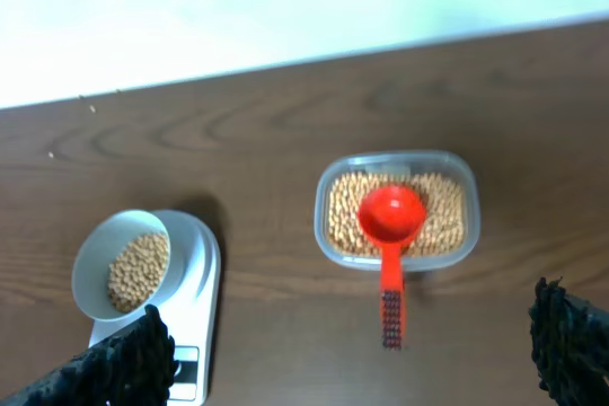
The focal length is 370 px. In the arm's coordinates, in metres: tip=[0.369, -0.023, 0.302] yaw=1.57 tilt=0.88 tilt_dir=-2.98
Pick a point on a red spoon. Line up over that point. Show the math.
Red spoon: at (390, 214)
Where the gripper would land: (397, 361)
Offset right in the picture ≈ 0.005 m
Offset up in the picture ≈ 0.137 m
Picture right, in the arm's axes = (cos(yaw), sin(yaw)) = (cos(1.57), sin(1.57)) = (0.001, 1.000)
Picture up, in the arm's axes = (-sin(yaw), cos(yaw)) = (-1.000, 0.001)
Move = offset right * picture right + offset up * picture up = 0.005 * (0.001, 1.000) + 0.137 * (-1.000, 0.001) = (-0.137, 0.005) m
New position = tip + move = (0.369, -0.023) + (-0.137, 0.005) = (0.232, -0.018) m
Distance to move = sqrt((-0.137)^2 + 0.005^2) = 0.137 m
Already lined up (within 0.02 m)? 0.137 >= 0.02, so no
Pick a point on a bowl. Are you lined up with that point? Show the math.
Bowl: at (132, 223)
Where the gripper would land: (397, 361)
Offset right in the picture ≈ -0.291 m
Offset up in the picture ≈ 0.145 m
Picture right, in the arm's axes = (cos(yaw), sin(yaw)) = (cos(1.57), sin(1.57)) = (0.001, 1.000)
Picture up, in the arm's axes = (-sin(yaw), cos(yaw)) = (-1.000, 0.001)
Move = offset right * picture right + offset up * picture up = -0.291 * (0.001, 1.000) + 0.145 * (-1.000, 0.001) = (-0.145, -0.291) m
New position = tip + move = (0.369, -0.023) + (-0.145, -0.291) = (0.224, -0.314) m
Distance to move = sqrt((-0.145)^2 + (-0.291)^2) = 0.325 m
Lined up (within 0.02 m)? 0.325 >= 0.02, so no
